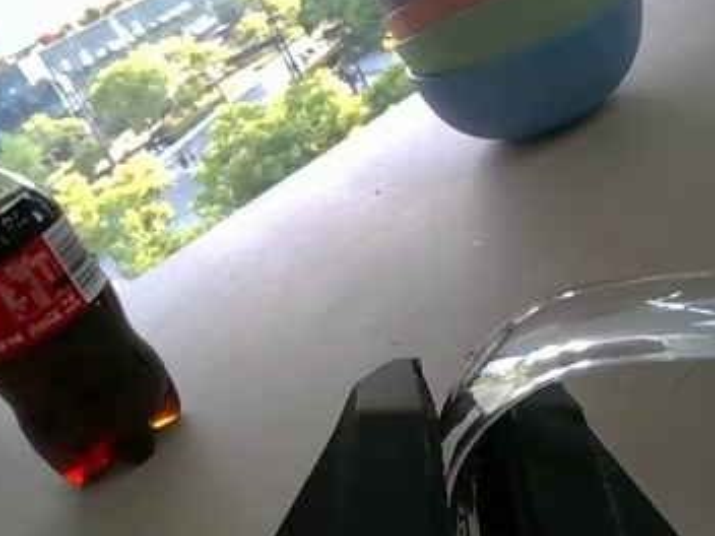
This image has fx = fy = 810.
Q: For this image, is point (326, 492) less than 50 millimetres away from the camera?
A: nope
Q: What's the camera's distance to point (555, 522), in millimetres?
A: 66
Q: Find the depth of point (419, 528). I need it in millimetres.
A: 65
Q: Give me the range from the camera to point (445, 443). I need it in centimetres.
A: 7.9
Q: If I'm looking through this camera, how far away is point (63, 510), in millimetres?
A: 317
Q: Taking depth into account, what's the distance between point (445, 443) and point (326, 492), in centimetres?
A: 1.4
